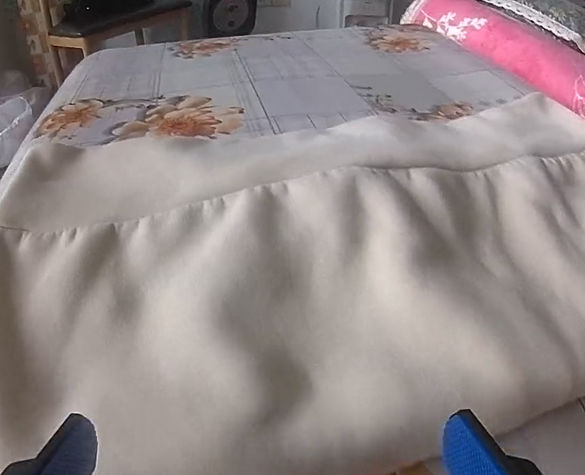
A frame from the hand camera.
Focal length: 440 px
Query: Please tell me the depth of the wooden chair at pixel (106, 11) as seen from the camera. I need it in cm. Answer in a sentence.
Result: The range from the camera to the wooden chair at pixel (106, 11) is 119.5 centimetres.
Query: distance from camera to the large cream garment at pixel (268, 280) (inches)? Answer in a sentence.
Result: Measured from the camera, the large cream garment at pixel (268, 280) is 7.6 inches away.
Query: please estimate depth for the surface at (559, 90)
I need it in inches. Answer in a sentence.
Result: The surface at (559, 90) sits 18.9 inches from the camera.
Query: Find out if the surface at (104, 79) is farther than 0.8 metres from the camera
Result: No
